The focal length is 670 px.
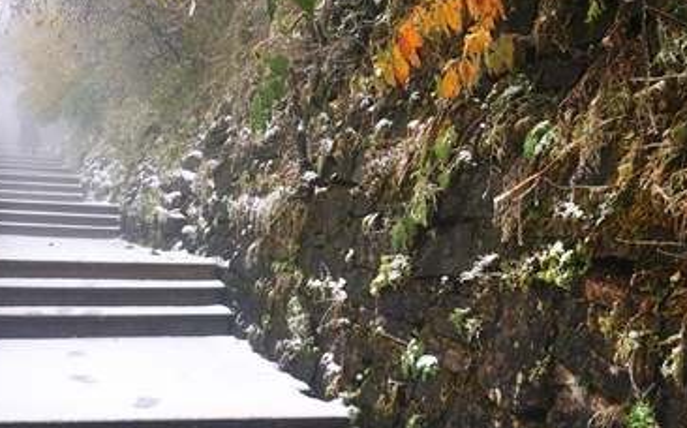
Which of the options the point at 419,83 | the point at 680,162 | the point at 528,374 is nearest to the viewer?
the point at 680,162

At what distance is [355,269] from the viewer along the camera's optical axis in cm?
354

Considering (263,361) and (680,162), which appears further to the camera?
(263,361)

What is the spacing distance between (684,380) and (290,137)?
3.27 m

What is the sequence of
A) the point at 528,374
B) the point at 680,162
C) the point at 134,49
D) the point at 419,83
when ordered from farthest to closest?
the point at 134,49
the point at 419,83
the point at 528,374
the point at 680,162

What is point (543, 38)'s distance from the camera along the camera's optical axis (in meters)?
2.42

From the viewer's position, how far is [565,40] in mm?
2341

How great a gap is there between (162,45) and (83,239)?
2.68 meters

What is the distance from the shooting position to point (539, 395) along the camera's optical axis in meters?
2.24

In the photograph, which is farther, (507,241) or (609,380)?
(507,241)

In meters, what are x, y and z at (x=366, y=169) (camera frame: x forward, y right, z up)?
(3.49, 0.11, 0.22)

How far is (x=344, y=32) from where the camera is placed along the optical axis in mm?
3856

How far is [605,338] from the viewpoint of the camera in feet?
6.58

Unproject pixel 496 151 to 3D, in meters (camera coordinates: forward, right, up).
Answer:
(2.53, 0.54, 0.22)

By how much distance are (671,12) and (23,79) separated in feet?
56.5

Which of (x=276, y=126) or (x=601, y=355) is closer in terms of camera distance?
(x=601, y=355)

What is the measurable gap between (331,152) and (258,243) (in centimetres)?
113

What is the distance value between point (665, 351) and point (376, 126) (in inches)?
77.8

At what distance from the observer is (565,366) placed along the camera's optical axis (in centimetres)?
216

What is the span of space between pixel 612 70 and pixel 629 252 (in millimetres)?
550

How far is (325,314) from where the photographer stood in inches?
147

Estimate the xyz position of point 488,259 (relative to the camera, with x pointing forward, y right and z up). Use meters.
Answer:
(2.51, 0.52, -0.17)

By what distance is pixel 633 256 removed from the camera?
1.93 meters
